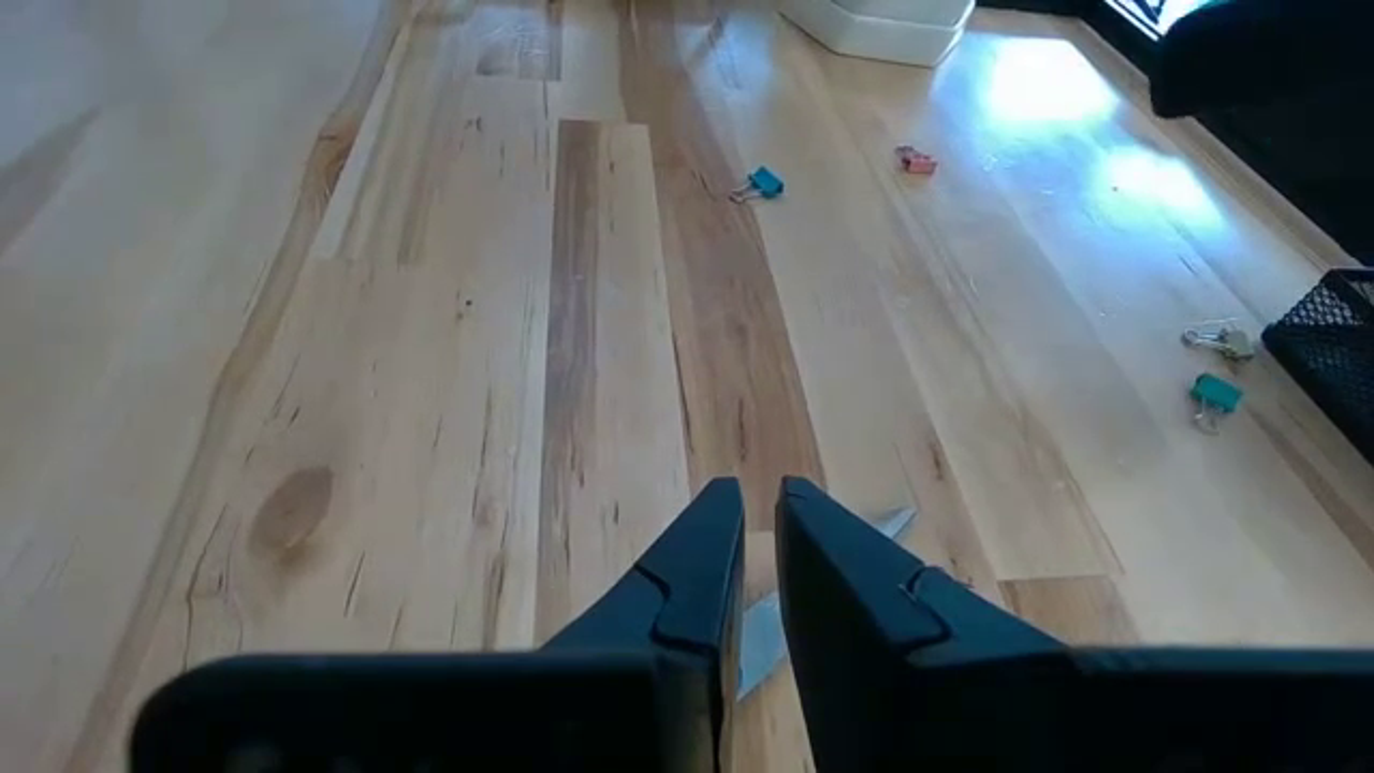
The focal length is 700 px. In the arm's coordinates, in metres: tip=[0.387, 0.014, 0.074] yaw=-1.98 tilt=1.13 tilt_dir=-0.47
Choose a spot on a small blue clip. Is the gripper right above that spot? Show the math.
Small blue clip: at (765, 183)
Where the gripper would land: (699, 705)
Offset right in the picture ≈ 0.029 m
Offset up in the picture ≈ 0.230 m
Picture right, in the arm's axes = (cos(yaw), sin(yaw)) = (cos(-1.98), sin(-1.98)) = (-0.398, -0.917)
Picture up, in the arm's axes = (-sin(yaw), cos(yaw)) = (0.917, -0.398)
Move = offset right × picture right + offset up × picture up = 0.029 × (-0.398, -0.917) + 0.230 × (0.917, -0.398) = (0.199, -0.118) m
Target = tip + move = (0.387, 0.014) + (0.199, -0.118) = (0.586, -0.104) m
Length of the move = √(0.199² + (-0.118)²) = 0.231 m
Lined up (within 0.02 m)? 0.231 ≥ 0.02, so no
